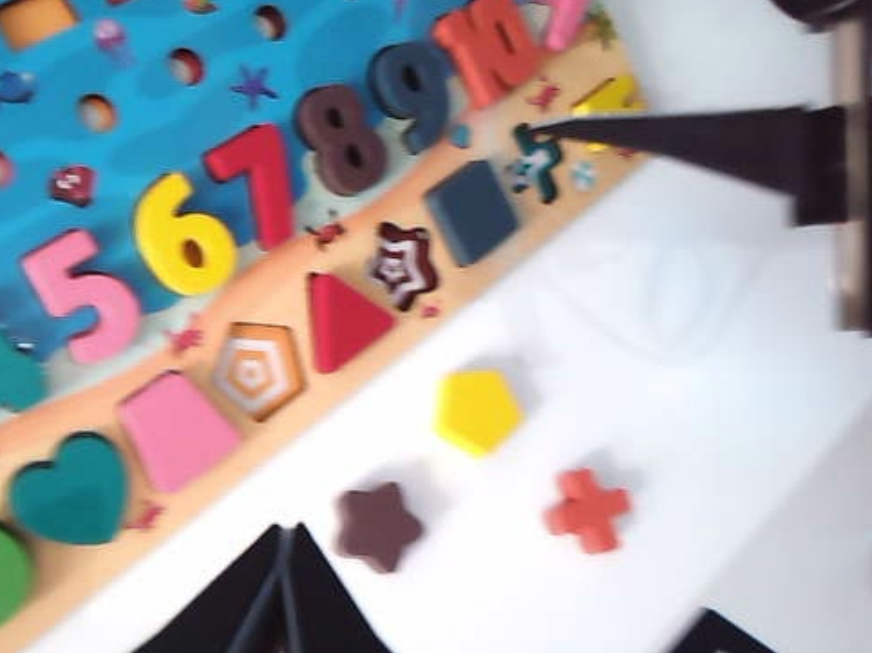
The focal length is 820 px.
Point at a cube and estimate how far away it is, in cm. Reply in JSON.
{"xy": [473, 208], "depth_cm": 27.7}
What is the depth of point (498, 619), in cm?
28.1
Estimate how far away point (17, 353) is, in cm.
20.8
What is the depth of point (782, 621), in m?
0.336
